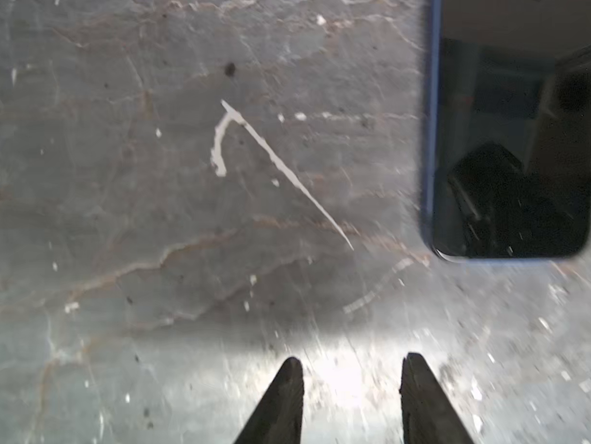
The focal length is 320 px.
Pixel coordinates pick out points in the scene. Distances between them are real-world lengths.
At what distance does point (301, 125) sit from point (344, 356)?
0.086 meters

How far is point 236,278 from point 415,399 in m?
0.076

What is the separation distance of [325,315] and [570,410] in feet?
0.385

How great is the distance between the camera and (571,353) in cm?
12.7

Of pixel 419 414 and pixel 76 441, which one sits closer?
pixel 419 414

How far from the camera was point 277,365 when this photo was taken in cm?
13.3

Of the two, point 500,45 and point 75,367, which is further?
point 75,367

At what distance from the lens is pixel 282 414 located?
75mm

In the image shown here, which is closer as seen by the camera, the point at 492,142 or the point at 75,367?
the point at 492,142

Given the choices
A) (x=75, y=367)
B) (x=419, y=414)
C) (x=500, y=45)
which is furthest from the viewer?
(x=75, y=367)

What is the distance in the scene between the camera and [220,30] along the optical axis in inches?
4.72

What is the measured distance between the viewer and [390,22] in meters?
0.116

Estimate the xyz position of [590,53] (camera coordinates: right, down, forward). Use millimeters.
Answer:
(122, -65, 111)

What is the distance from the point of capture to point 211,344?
0.438ft

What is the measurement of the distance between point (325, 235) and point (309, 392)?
0.191 feet

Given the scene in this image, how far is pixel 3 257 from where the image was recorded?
5.23 inches

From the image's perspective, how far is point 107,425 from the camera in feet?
0.455

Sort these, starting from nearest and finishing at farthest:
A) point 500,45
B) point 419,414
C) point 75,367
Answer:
point 419,414 < point 500,45 < point 75,367

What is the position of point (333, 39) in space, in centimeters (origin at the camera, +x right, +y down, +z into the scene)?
(1.5, -6.5, 11.8)

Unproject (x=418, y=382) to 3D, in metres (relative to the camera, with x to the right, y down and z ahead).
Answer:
(0.030, 0.036, 0.078)

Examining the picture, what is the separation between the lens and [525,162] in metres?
0.117

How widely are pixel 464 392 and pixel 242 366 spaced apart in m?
0.091
